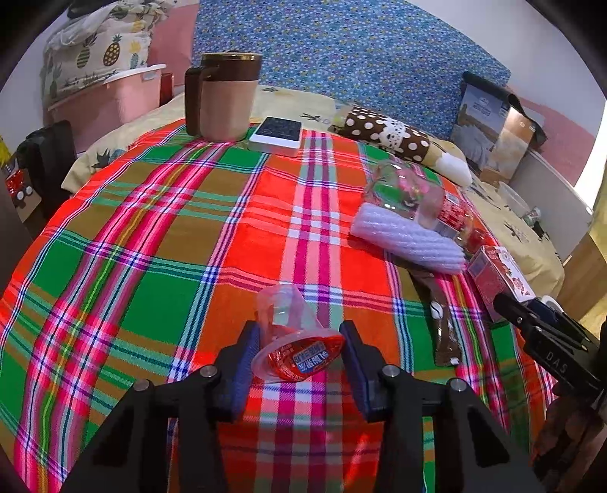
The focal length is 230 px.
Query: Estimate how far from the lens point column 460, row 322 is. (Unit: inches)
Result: 6.4 in.
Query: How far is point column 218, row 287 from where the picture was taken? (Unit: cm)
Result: 13.9 cm.
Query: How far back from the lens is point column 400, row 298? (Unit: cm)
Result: 16.5 cm.
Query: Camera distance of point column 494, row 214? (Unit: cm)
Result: 61.7 cm.
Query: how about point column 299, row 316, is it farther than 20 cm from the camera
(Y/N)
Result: N.
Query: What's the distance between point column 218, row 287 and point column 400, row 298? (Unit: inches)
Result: 5.1 in.
